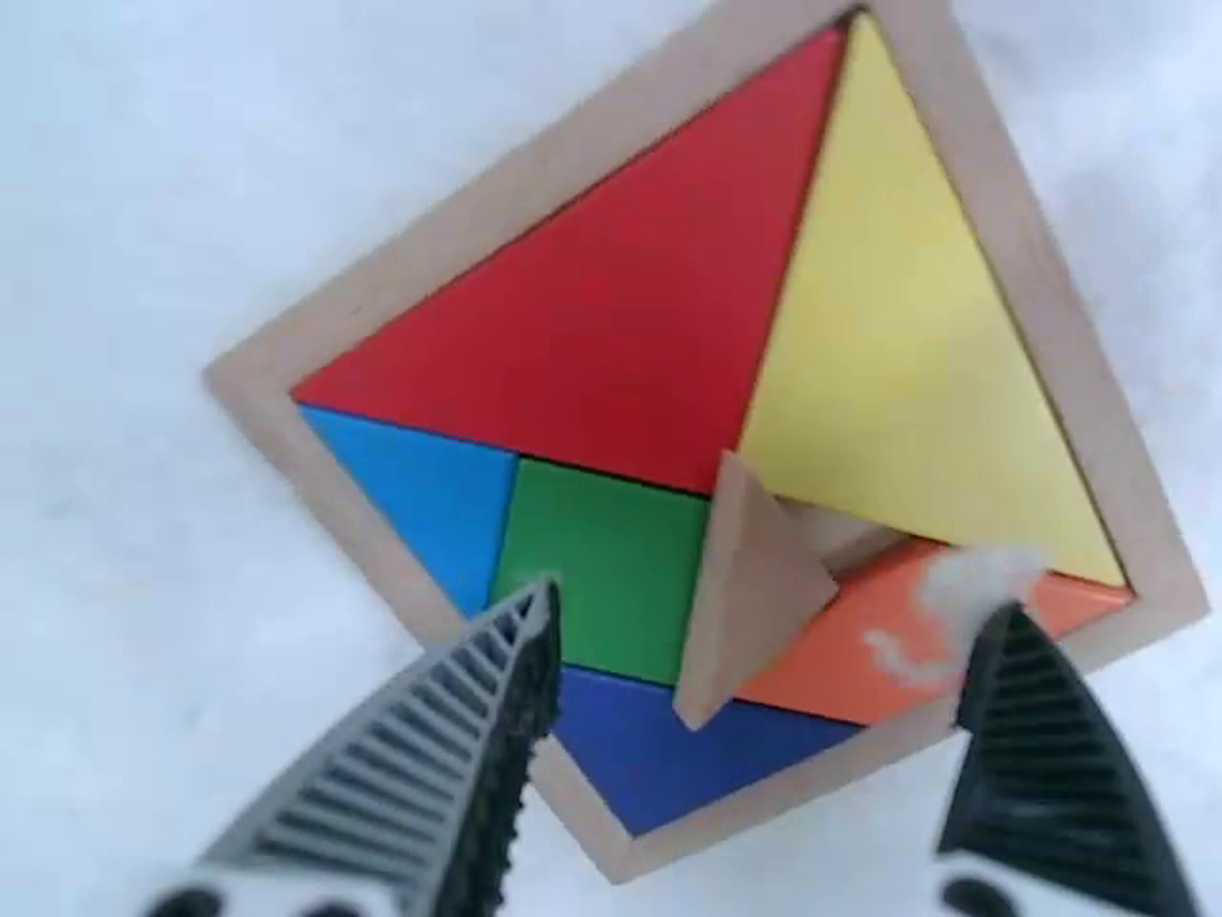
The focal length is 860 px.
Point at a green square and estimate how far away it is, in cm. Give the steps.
Position in the image: (621, 543)
Edge pixels: (502, 552), (691, 591)
Apparent size = √((691 − 502)² + (591 − 552)²) = 193 px
True size ≈ 3.2 cm
Distance = focal length × true size / apparent size = 860 × 3.2 / 193 = 14.3 cm
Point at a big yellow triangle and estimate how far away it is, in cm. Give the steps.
Position in the image: (902, 415)
Edge pixels: (750, 406), (1000, 295)
Apparent size = √((1000 − 750)² + (406 − 295)²) = 274 px
True size ≈ 4.0 cm
Distance = focal length × true size / apparent size = 860 × 4.0 / 274 = 12.6 cm
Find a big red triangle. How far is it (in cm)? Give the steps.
Position in the image: (600, 344)
Edge pixels: (563, 210), (724, 447)
Apparent size = √((724 − 563)² + (447 − 210)²) = 287 px
True size ≈ 4.3 cm
Distance = focal length × true size / apparent size = 860 × 4.3 / 287 = 12.9 cm
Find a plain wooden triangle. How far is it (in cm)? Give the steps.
Position in the image: (760, 583)
Edge pixels: (697, 588), (815, 611)
Apparent size = √((815 − 697)² + (611 − 588)²) = 120 px
True size ≈ 2.1 cm
Distance = focal length × true size / apparent size = 860 × 2.1 / 120 = 15.1 cm
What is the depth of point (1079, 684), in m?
0.10
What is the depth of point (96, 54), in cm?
12.5
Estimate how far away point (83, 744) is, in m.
0.17
